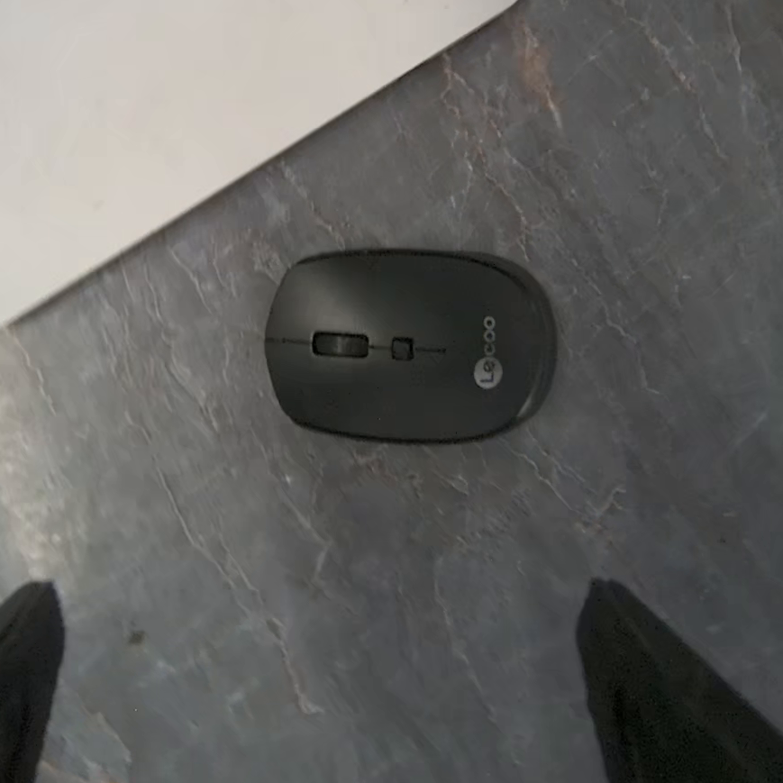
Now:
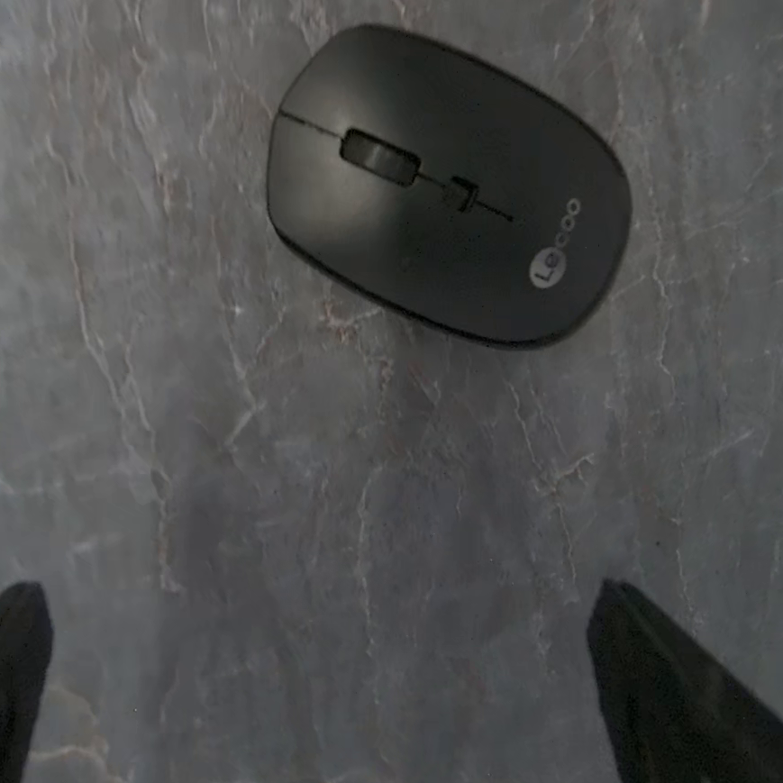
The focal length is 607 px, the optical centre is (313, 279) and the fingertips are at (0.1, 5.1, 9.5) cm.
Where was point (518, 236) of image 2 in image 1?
[455, 360]
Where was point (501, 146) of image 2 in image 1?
[419, 303]
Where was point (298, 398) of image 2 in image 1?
[356, 527]
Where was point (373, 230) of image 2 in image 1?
[355, 395]
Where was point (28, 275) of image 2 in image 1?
[139, 509]
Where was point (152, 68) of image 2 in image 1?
[177, 341]
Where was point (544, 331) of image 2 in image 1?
[506, 417]
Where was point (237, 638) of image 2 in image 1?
[377, 737]
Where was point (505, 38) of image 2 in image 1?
[410, 211]
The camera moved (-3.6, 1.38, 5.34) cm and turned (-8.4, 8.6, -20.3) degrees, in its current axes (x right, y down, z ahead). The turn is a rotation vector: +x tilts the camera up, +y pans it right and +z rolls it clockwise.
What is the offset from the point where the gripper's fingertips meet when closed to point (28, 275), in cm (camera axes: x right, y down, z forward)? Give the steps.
Match in image 1: (139, 509)
Lens distortion: small, but non-square pixels can throw off triangulation
Estimated depth ≈ 14.0 cm
Right of the camera = (x - centre x) * depth / focal length = (28 - 313) * 14.0 / 607 = -6.6 cm
Down from the camera = (y - centre y) * depth / focal length = (275 - 279) * 14.0 / 607 = -0.1 cm
From the fingertips = (right, down, depth) - fingertips = (-6.6, -0.1, 14.0) - (0.1, 5.1, 9.5) = (-6.7, -5.2, 4.5) cm
Would the fingertips close on that exact spot? no
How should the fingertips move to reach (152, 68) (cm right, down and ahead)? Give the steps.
Match in image 1: (177, 341)
Lens distortion: small, but non-square pixels can throw off triangulation
Estimated depth ≈ 13.8 cm
Right of the camera ≈ -3.7 cm
Down from the camera ≈ -4.5 cm
From the fingertips = (right, down, depth) - fingertips = (-3.7, -4.5, 13.8) - (0.1, 5.1, 9.5) = (-3.8, -9.6, 4.3) cm
Would the fingertips close on that exact spot? no
